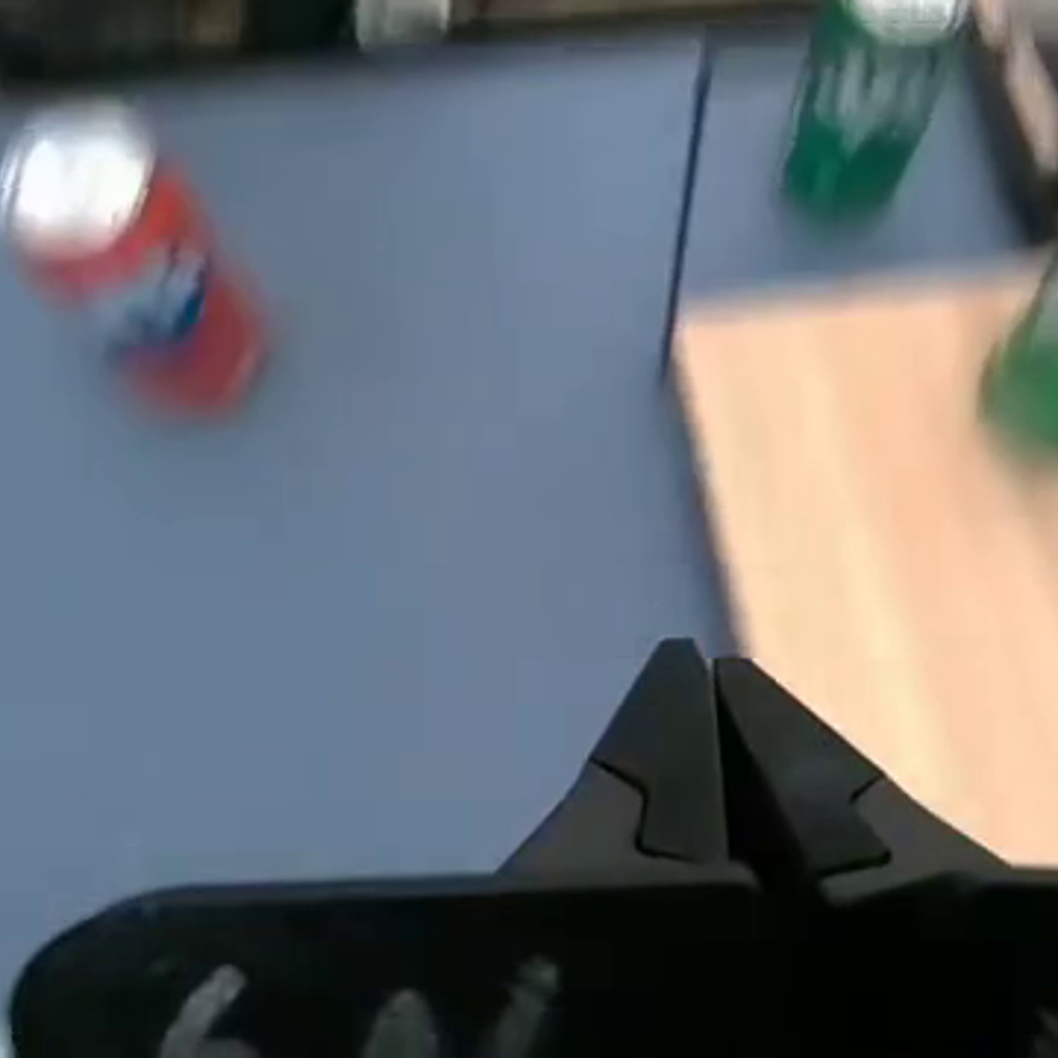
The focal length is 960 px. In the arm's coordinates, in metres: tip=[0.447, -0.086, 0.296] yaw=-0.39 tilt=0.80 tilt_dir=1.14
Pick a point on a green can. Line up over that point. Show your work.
Green can: at (883, 48)
Spot straight below the gripper: (626, 897)
Error right in the picture ≈ 0.101 m
Error up in the picture ≈ 0.317 m
Picture right, in the arm's axes = (cos(yaw), sin(yaw)) = (cos(-0.39), sin(-0.39)) = (0.925, -0.380)
Picture up, in the arm's axes = (-sin(yaw), cos(yaw)) = (0.380, 0.925)
Move = error right × picture right + error up × picture up = 0.101 × (0.925, -0.380) + 0.317 × (0.380, 0.925) = (0.214, 0.255) m
New position = tip + move = (0.447, -0.086) + (0.214, 0.255) = (0.661, 0.169) m
Distance to move = √(0.214² + 0.255²) = 0.333 m
Lined up to begin with (within 0.02 m)? 0.333 ≥ 0.02, so no
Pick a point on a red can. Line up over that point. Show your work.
Red can: at (104, 224)
Spot straight below the gripper: (626, 897)
Error right in the picture ≈ -0.188 m
Error up in the picture ≈ 0.209 m
Picture right, in the arm's axes = (cos(yaw), sin(yaw)) = (cos(-0.39), sin(-0.39)) = (0.925, -0.380)
Picture up, in the arm's axes = (-sin(yaw), cos(yaw)) = (0.380, 0.925)
Move = error right × picture right + error up × picture up = -0.188 × (0.925, -0.380) + 0.209 × (0.380, 0.925) = (-0.094, 0.265) m
New position = tip + move = (0.447, -0.086) + (-0.094, 0.265) = (0.353, 0.179) m
Distance to move = √((-0.094)² + 0.265²) = 0.281 m
Lined up to begin with (within 0.02 m)? 0.281 ≥ 0.02, so no
